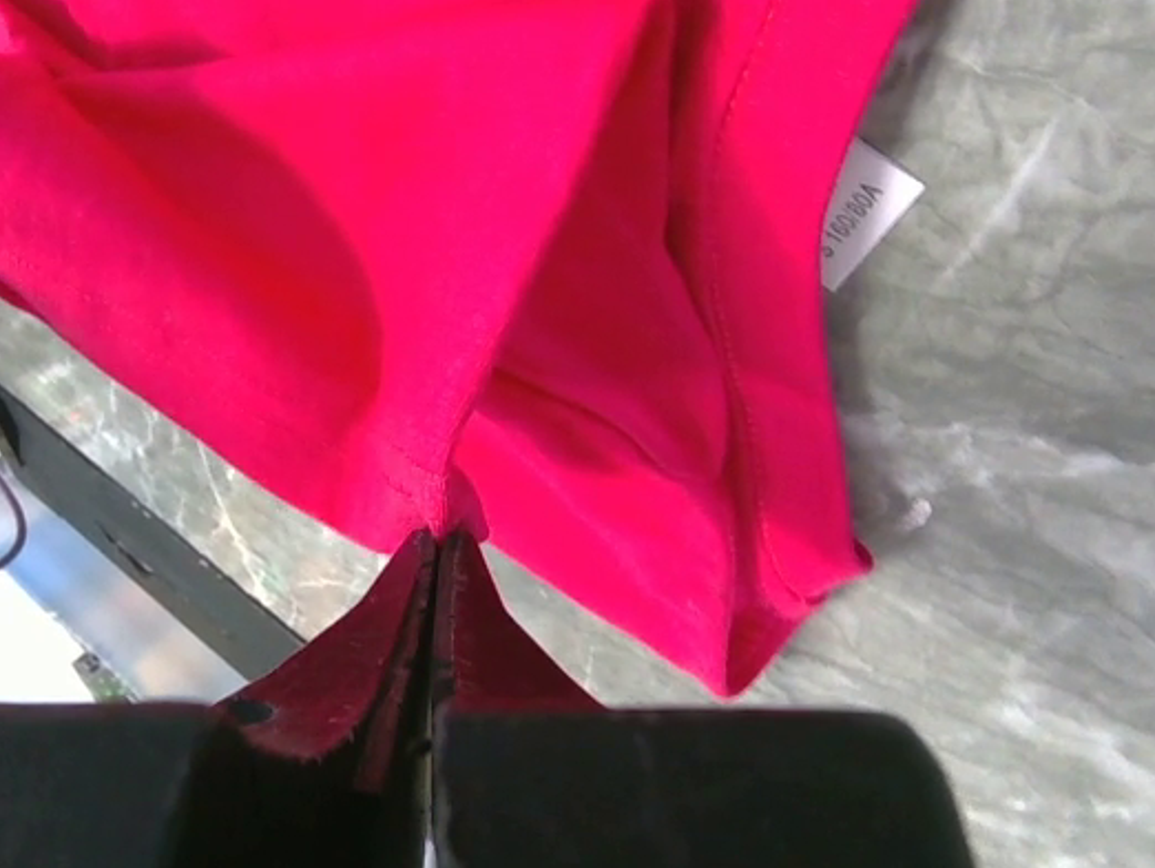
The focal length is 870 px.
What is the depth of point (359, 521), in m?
0.19
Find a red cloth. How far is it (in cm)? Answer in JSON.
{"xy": [439, 209], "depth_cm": 16.9}
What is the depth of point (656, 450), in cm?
17.3
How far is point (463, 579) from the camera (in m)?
0.12
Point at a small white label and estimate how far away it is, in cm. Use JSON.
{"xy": [877, 191], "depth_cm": 13.4}
